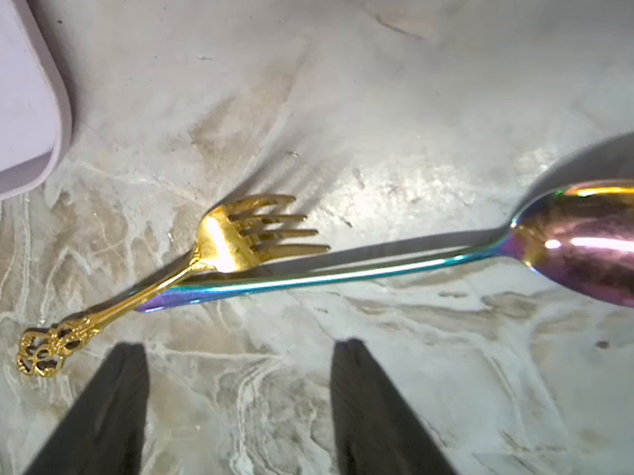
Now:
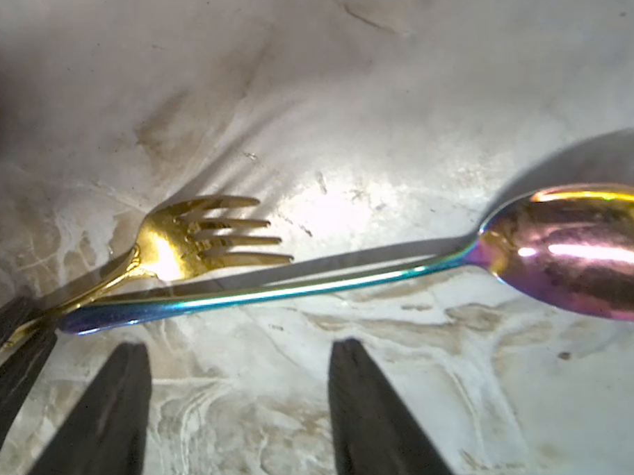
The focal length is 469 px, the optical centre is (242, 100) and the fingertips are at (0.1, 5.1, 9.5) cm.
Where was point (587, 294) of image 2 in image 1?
[621, 285]
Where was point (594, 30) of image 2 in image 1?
[622, 31]
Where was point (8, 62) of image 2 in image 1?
[79, 73]
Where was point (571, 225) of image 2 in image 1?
[603, 219]
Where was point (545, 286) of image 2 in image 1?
[579, 277]
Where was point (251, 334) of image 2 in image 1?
[298, 315]
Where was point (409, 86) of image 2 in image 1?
[439, 88]
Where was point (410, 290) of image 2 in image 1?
[447, 278]
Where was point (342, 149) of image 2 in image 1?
[377, 147]
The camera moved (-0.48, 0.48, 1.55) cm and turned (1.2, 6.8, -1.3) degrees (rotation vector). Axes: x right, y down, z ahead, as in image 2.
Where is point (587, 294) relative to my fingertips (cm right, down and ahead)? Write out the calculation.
Same point in image 1: (621, 285)
Lens distortion: small
Corrected for the turn = (621, 285) rotated by (-1.2, -6.8, 1.3) degrees = (535, 288)
Disparity in x = 535 - 587 = -52 px
Pixels from centre = 535 - 242 = 293 px
Depth = (focal length * move right - pixels from centre * move ahead) / disparity = (469 * (-0.48) - 293 * 1.55) / (-52) = (-225.12 - 454.15) / (-52) = -679.27 / (-52) = 13.1 cm
Right of the camera ≈ 9.7 cm
Down from the camera ≈ 5.1 cm
From the fingertips = (right, down, depth) - fingertips = (9.7, 5.1, 13.1) - (0.1, 5.1, 9.5) = (9.6, 0.0, 3.6) cm
Between the fingers? no
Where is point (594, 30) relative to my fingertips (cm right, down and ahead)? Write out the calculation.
Same point in image 1: (622, 31)
Lens distortion: small
Corrected for the turn = (622, 31) rotated by (-1.2, -6.8, 1.3) degrees = (538, 54)
Disparity in x = 538 - 594 = -56 px
Pixels from centre = 538 - 242 = 296 px
Depth = (focal length * move right - pixels from centre * move ahead) / disparity = (469 * (-0.48) - 296 * 1.55) / (-56) = (-225.12 - 458.8) / (-56) = -683.92 / (-56) = 12.2 cm
Right of the camera = (x - centre x) * depth / focal length = (594 - 242) * 12.2 / 469 = 9.2 cm
Down from the camera = (y - centre y) * depth / focal length = (30 - 100) * 12.2 / 469 = -1.8 cm
From the fingertips = (right, down, depth) - fingertips = (9.2, -1.8, 12.2) - (0.1, 5.1, 9.5) = (9.1, -6.9, 2.7) cm
Between the fingers? no
